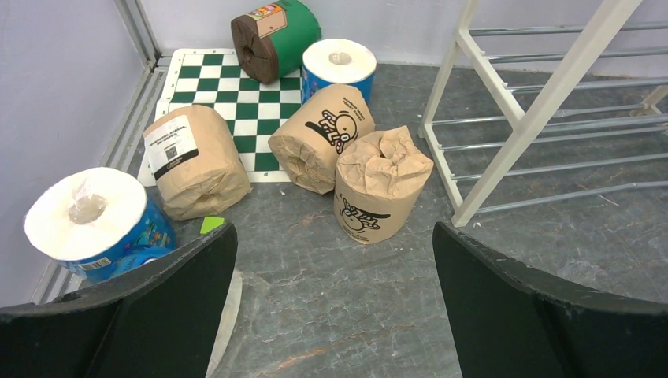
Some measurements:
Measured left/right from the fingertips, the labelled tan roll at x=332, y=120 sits 0.5 centimeters to the left.
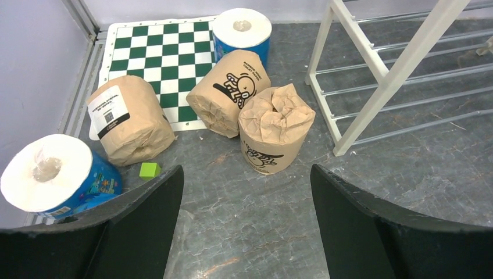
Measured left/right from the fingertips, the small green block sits 16.5 centimeters to the left.
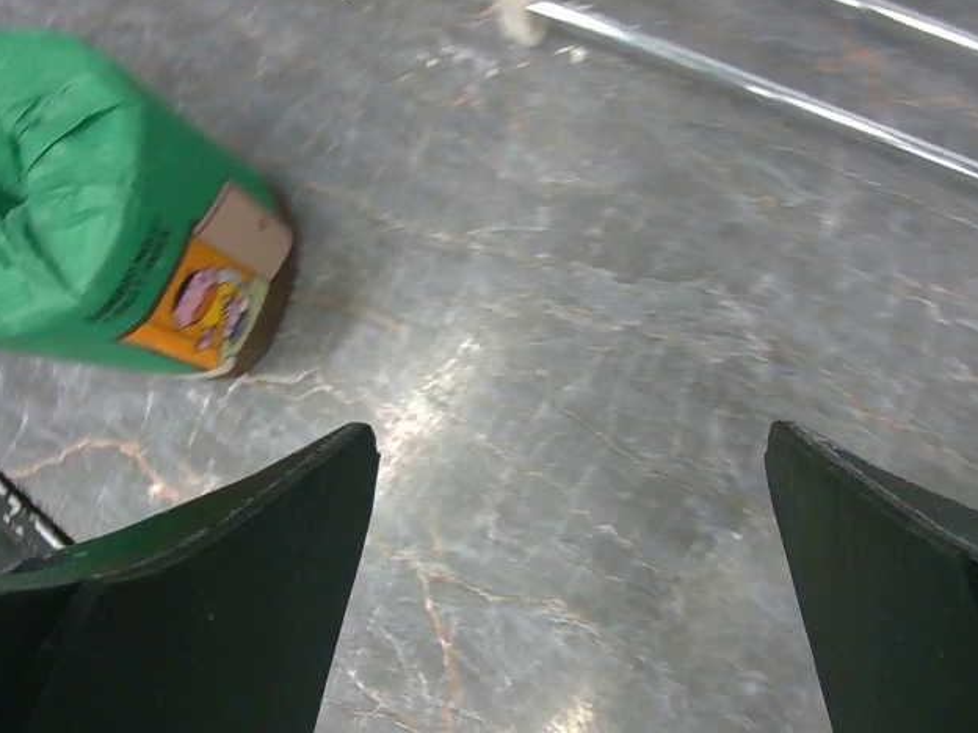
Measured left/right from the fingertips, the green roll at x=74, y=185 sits 16.1 centimeters to the left.
